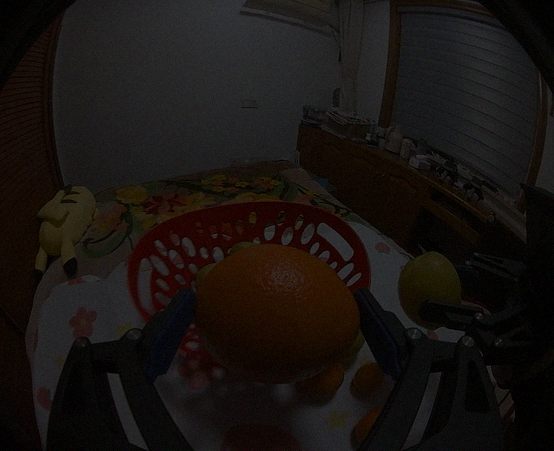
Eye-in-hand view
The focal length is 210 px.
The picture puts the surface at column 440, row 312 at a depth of 10.8 cm.
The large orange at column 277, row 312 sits 7.6 cm from the camera.
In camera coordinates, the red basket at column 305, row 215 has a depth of 29.6 cm.
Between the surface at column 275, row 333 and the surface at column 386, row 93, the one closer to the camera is the surface at column 275, row 333.
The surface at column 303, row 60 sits 169.4 cm from the camera.
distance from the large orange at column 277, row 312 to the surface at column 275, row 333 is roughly 0.8 cm
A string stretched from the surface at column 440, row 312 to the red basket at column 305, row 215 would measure 21.7 cm.
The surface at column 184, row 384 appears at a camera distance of 16.6 cm.
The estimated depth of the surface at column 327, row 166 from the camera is 191.1 cm.
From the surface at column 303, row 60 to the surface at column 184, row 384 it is 249.6 cm.
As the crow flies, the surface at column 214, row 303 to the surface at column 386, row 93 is 216.1 cm.
